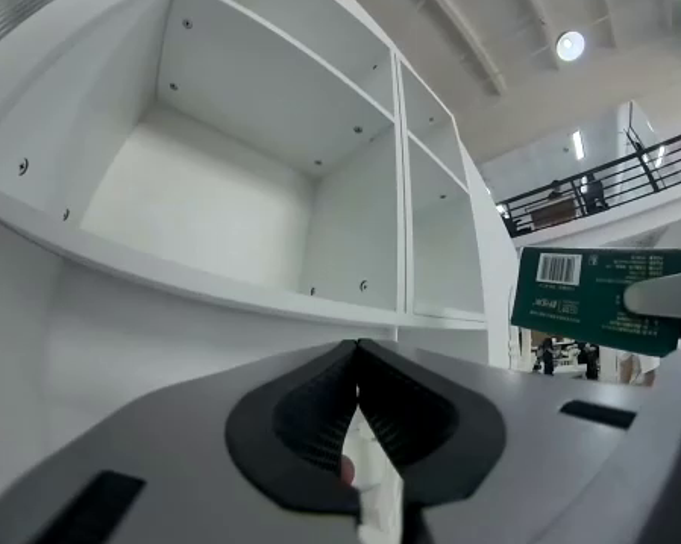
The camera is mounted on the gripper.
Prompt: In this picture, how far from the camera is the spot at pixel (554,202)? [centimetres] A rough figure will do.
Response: 327cm

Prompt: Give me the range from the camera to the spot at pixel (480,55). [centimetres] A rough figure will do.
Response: 194cm

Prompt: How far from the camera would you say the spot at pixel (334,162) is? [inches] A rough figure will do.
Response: 18in

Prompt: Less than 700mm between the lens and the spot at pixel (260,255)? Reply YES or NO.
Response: YES

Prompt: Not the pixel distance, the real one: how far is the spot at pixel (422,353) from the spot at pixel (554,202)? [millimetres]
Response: 5336mm

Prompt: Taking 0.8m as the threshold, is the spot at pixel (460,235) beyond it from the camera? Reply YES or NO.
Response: NO

